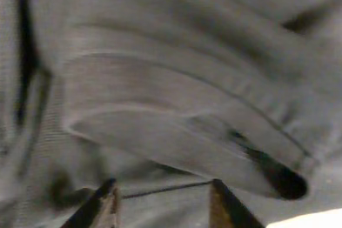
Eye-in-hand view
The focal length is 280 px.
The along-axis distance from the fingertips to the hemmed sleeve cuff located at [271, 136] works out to 2.8 in.
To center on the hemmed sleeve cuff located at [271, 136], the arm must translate right.
